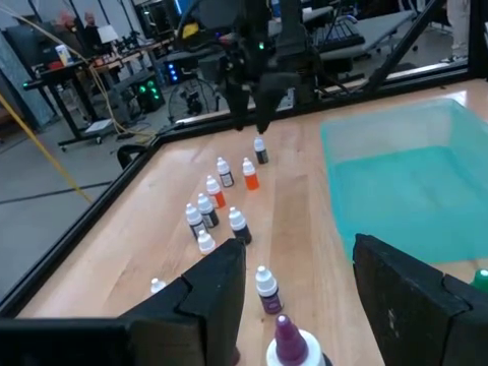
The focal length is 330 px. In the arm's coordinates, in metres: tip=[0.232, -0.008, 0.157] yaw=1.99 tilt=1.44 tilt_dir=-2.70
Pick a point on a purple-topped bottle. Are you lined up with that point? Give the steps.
Purple-topped bottle: at (291, 341)
Spot straight below the gripper: below the picture
Error right in the picture ≈ -0.012 m
Error up in the picture ≈ 0.009 m
Picture right, in the arm's axes = (cos(yaw), sin(yaw)) = (cos(1.99), sin(1.99)) = (-0.407, 0.913)
Picture up, in the arm's axes = (-sin(yaw), cos(yaw)) = (-0.913, -0.407)
Move = error right × picture right + error up × picture up = -0.012 × (-0.407, 0.913) + 0.009 × (-0.913, -0.407) = (-0.003, -0.015) m
Target = tip + move = (0.232, -0.008) + (-0.003, -0.015) = (0.229, -0.023) m
Length of the move = √((-0.003)² + (-0.015)²) = 0.015 m
Lined up (within 0.02 m)? 0.015 < 0.02, so yes
